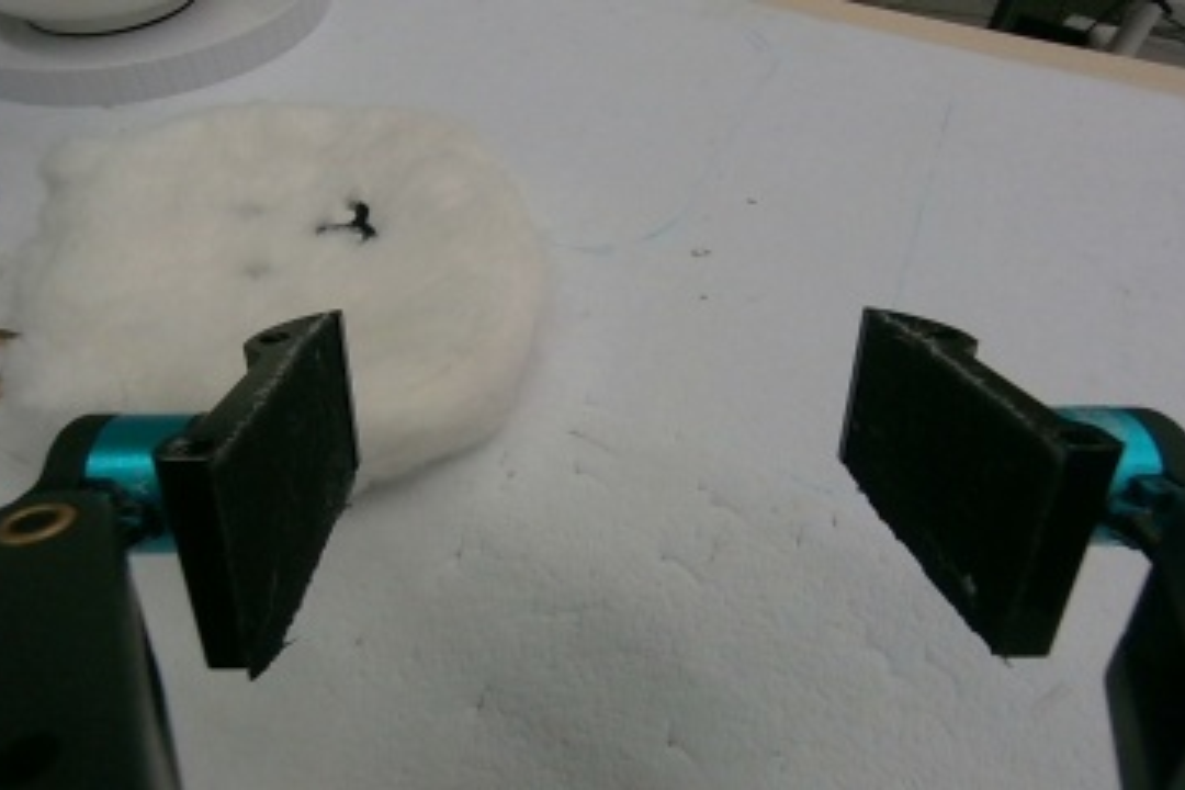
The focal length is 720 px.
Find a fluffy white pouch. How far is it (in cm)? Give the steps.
Location: (202, 241)
Edges: (45, 219), (532, 332)
Apparent size = sqrt((532 - 45)^2 + (332 - 219)^2) = 500 px
Physical size: about 13.8 cm
Depth = focal length * physical size / apparent size = 720 * 13.8 / 500 = 19.9 cm
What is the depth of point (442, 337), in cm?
17.5
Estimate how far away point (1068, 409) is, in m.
0.09
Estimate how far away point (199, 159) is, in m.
0.21
